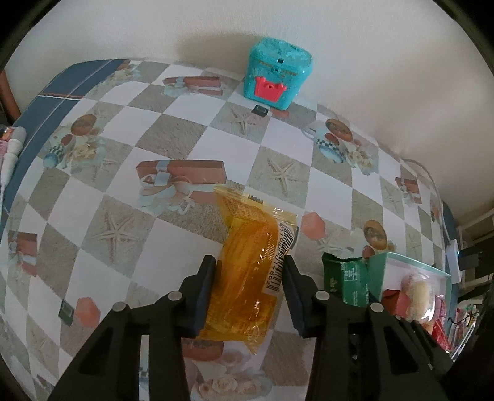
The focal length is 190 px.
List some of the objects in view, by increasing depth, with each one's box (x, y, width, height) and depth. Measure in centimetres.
green snack package: [322, 253, 47, 54]; 13.2 cm
teal plastic container: [244, 37, 69, 73]; 17.9 cm
white teal box: [368, 252, 84, 58]; 18.9 cm

